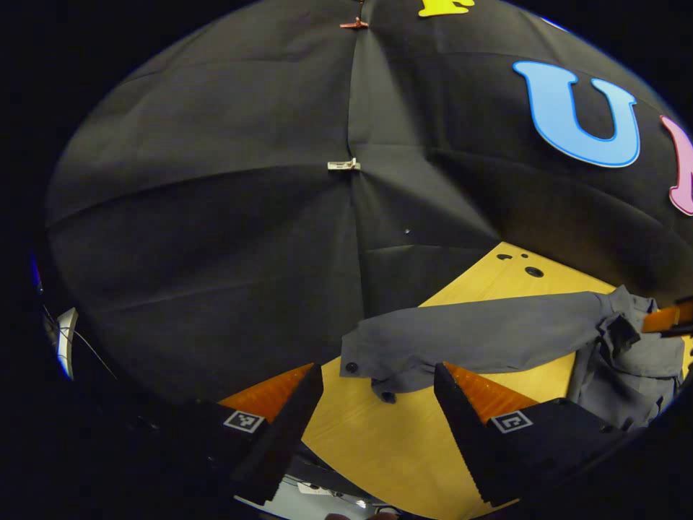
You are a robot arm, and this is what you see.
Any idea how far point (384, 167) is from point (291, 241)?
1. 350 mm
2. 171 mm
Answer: 1
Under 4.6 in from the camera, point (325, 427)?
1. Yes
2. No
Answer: 2
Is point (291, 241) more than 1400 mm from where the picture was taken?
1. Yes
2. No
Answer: 2
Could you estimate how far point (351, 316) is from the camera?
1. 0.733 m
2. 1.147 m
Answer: 1
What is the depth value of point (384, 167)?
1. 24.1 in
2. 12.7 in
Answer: 1
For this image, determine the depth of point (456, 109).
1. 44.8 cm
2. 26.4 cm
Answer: 1
